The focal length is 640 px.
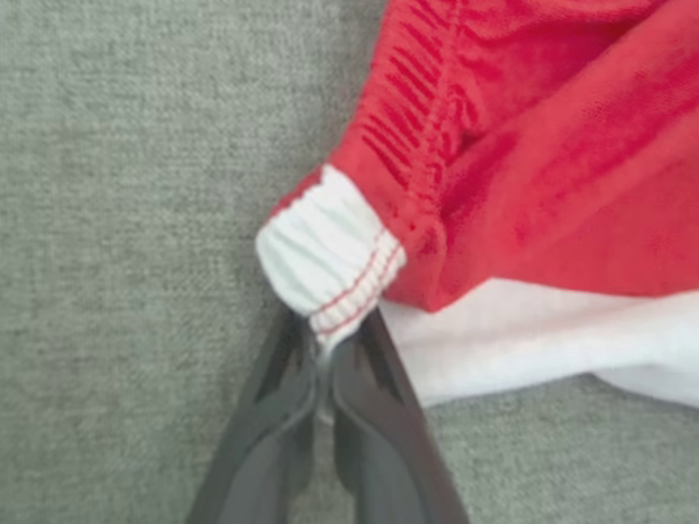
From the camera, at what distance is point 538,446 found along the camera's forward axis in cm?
10.6

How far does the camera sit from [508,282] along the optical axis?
10.5 centimetres

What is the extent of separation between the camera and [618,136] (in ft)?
0.366

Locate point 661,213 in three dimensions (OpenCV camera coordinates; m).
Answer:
(0.054, -0.008, 0.113)

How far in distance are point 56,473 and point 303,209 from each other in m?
0.049

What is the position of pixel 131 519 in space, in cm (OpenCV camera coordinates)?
(-3.0, 3.6, 8.8)

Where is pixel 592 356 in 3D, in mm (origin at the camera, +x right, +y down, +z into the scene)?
(38, 15, 104)

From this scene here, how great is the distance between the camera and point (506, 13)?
4.26 inches

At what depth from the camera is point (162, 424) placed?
9.0 cm

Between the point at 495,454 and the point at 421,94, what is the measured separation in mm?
58

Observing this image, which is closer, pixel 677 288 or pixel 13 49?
pixel 13 49

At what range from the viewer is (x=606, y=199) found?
4.25 inches

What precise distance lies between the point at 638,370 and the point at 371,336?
4.9cm

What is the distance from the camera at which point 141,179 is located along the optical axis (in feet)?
0.309

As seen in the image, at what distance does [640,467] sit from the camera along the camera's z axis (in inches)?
4.36

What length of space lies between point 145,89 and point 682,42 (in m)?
0.092

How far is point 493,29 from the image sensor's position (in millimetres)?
107

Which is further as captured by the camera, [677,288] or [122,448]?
[677,288]

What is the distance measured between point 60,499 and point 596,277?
0.089m
